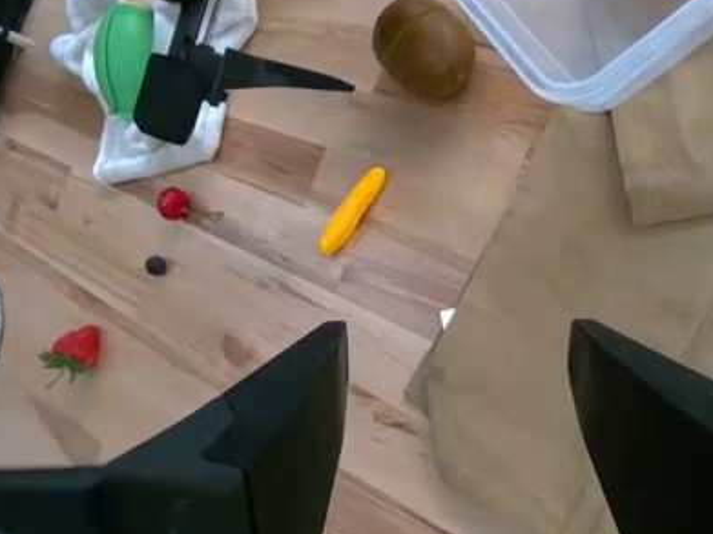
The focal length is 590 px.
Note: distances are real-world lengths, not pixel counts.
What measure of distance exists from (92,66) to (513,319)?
0.41 meters

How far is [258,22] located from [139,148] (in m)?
0.14

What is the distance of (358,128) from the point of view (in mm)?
396

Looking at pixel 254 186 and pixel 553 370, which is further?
pixel 254 186

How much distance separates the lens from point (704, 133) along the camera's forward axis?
0.915ft

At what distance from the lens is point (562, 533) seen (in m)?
0.29

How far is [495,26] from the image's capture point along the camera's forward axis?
0.894 feet

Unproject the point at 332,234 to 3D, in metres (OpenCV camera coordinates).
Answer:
(-0.014, -0.021, 0.380)

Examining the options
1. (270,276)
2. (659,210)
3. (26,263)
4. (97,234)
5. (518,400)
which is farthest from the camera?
(26,263)

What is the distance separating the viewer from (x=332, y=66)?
0.42 metres

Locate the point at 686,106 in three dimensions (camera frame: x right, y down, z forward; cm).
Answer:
(17.0, -8.2, 28.6)

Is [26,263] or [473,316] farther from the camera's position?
[26,263]

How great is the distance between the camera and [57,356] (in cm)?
48.2

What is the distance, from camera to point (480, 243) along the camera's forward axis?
1.110 feet

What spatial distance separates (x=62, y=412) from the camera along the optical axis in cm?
51.0

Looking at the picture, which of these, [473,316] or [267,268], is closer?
[473,316]

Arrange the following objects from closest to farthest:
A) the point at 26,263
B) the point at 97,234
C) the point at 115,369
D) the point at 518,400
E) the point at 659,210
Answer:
1. the point at 659,210
2. the point at 518,400
3. the point at 115,369
4. the point at 97,234
5. the point at 26,263

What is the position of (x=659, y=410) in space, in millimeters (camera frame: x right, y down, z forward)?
(38, 18, 72)

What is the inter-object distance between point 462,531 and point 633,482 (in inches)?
10.49

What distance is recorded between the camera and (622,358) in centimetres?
8.3

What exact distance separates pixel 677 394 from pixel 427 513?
0.943 feet

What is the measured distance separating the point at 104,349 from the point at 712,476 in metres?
0.50

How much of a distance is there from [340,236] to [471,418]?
13.8cm
